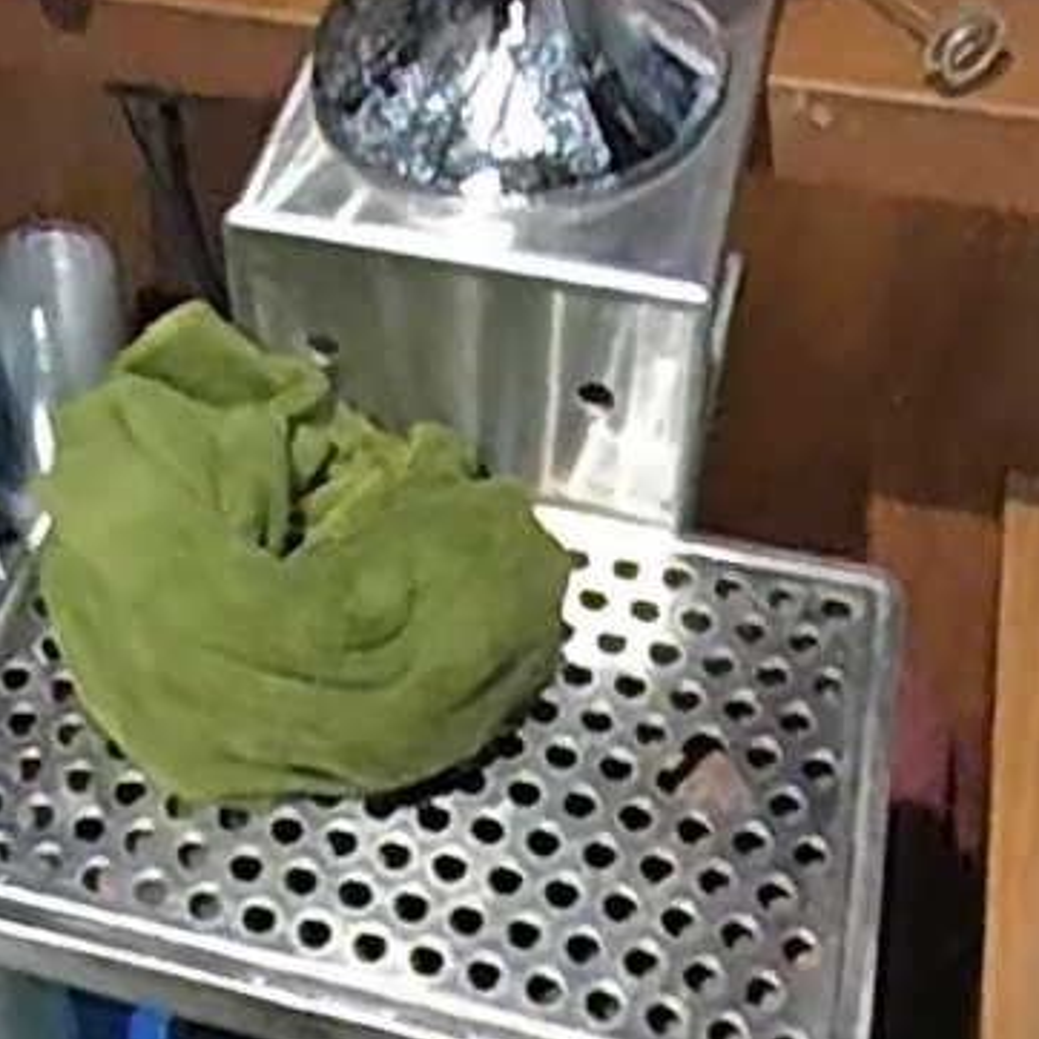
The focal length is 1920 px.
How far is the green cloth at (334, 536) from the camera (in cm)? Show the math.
Endpoints: (37, 560), (571, 564)
Actual size: about 13.8 cm
Apparent size = sqrt((571 - 37)^2 + (564 - 560)^2) = 534 px
Distance from the camera = focal length * actual size / apparent size = 1920 * 13.8 / 534 = 49.6 cm
